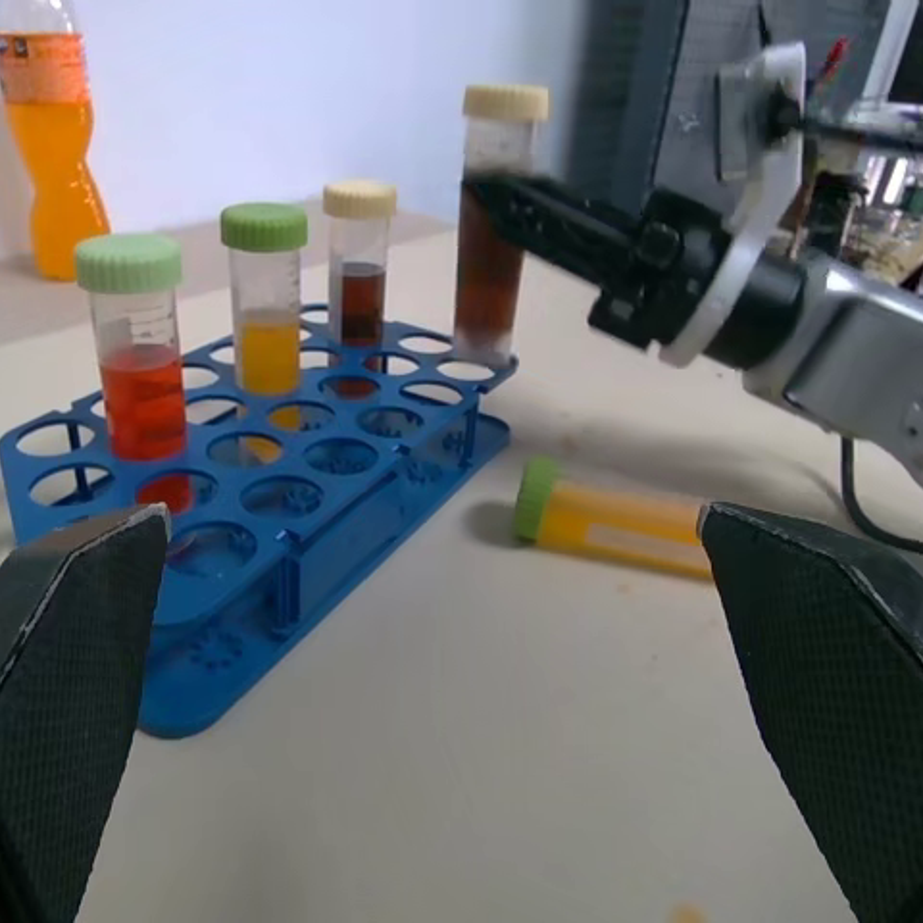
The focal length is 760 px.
### If we want the green cap @ (116, 264) and the cream cap @ (504, 100) less likely to touch, which way should the cream cap @ (504, 100) be nudged sideways in the picture, left or right?
Right.

### Because of the green cap @ (116, 264), which side of the frame is the risky lane, right or left?
Left.

